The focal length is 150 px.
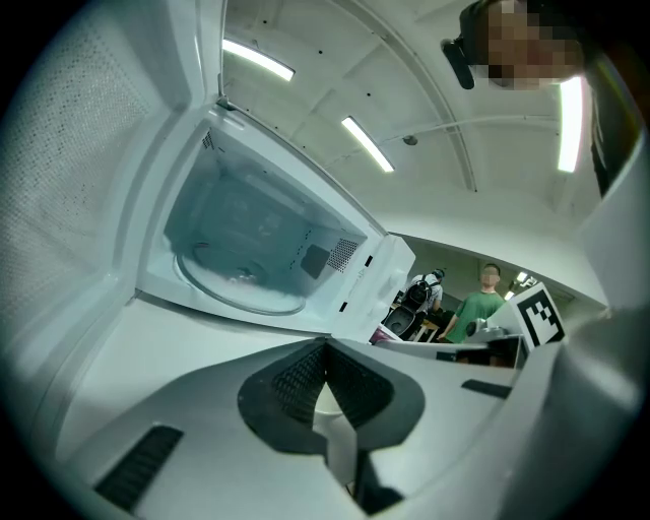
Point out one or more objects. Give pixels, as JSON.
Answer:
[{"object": "glass turntable", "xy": [239, 284]}]

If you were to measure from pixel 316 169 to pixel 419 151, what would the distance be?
338.6 cm

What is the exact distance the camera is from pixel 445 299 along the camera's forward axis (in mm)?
3112

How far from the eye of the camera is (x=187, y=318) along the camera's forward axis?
0.505 ft

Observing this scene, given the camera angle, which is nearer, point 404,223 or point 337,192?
point 337,192

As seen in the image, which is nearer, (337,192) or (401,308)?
(337,192)

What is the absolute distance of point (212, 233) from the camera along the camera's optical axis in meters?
0.341

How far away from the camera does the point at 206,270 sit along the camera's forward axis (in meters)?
0.208

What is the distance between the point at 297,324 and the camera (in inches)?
9.68

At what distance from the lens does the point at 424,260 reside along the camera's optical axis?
3.644 meters

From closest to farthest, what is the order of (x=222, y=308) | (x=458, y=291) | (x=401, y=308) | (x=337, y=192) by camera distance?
(x=222, y=308) → (x=337, y=192) → (x=401, y=308) → (x=458, y=291)

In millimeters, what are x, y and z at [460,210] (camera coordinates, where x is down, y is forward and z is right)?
(-985, 2300, 2658)

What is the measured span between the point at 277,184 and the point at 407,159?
3525 mm

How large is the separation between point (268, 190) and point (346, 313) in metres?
0.339

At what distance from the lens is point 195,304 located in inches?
6.07

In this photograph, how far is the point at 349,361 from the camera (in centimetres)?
7.8

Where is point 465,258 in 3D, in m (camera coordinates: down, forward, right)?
(-0.071, 2.865, 3.378)

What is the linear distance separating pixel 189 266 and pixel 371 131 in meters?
3.665
